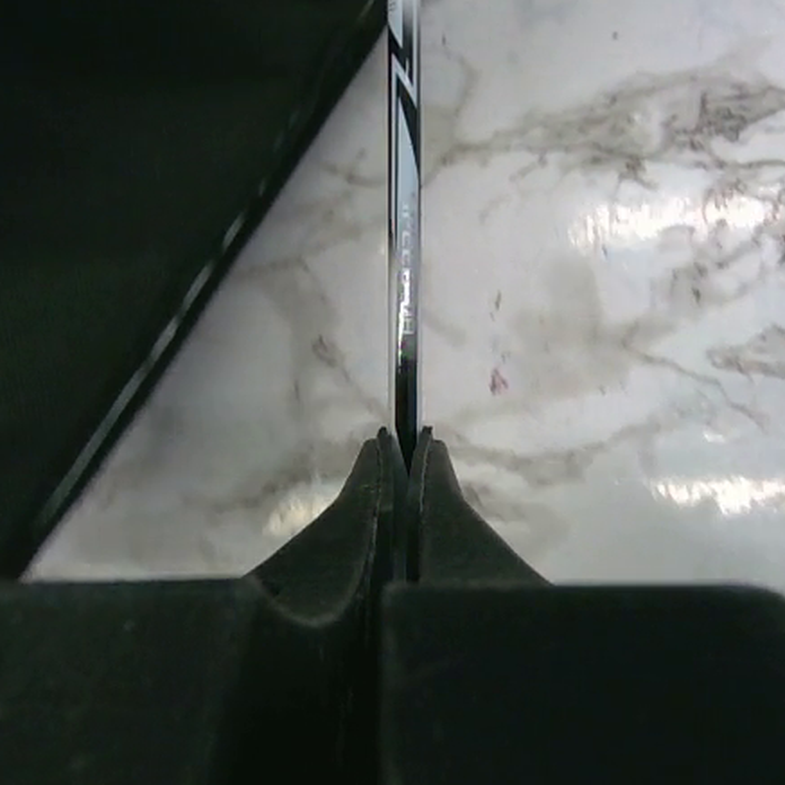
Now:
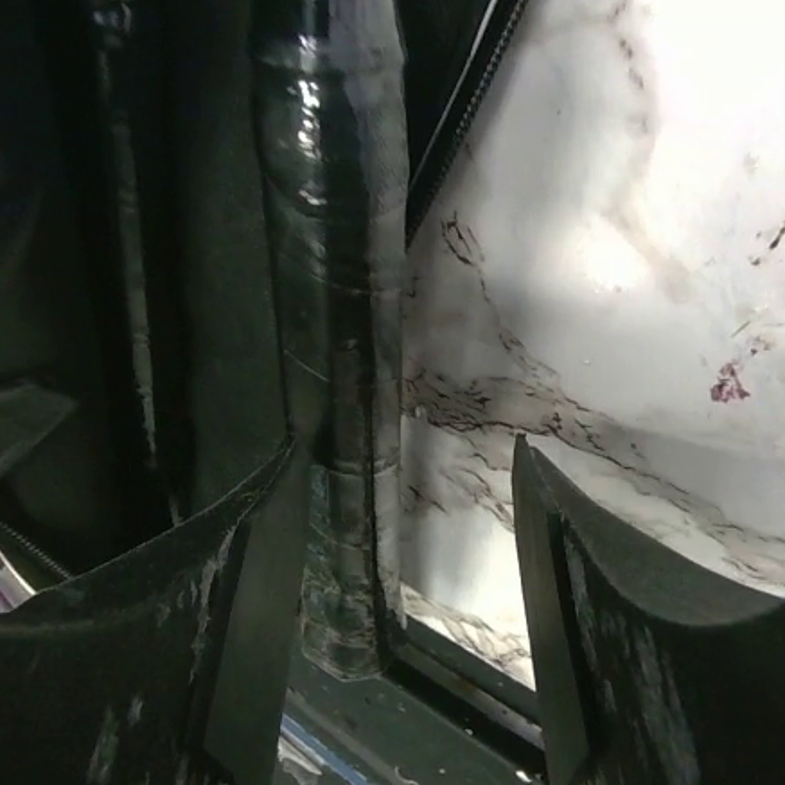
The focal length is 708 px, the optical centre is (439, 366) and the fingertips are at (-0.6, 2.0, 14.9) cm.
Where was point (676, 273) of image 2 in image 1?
[456, 333]
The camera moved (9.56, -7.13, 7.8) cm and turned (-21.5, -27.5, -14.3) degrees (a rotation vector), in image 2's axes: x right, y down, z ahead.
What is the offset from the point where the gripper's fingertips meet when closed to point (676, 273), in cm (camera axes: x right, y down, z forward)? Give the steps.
Match in image 1: (456, 333)
Lens distortion: small
Without the rotation = (456, 333) rotated by (21.5, 27.5, 14.3) degrees = (902, 75)
Shift in x = 902 - 676 = 226 px
Pixels from centre = 902 - 439 = 463 px
Depth = (focal length × move right - pixels from centre × move ahead) / shift = (708 × 9.56 - 463 × 7.8) / 226 = (6768.48 - 3611.4) / 226 = 3157.08 / 226 = 14.0 cm
Right of the camera = (x - centre x) × depth / focal length = (676 - 439) × 14.0 / 708 = 4.7 cm
Down from the camera = (y - centre y) × depth / focal length = (273 - 366) × 14.0 / 708 = -1.8 cm
From the fingertips = (right, down, depth) - fingertips = (4.7, -1.8, 14.0) - (-0.6, 2.0, 14.9) = (5.3, -3.8, -0.9) cm
Between the fingers? no
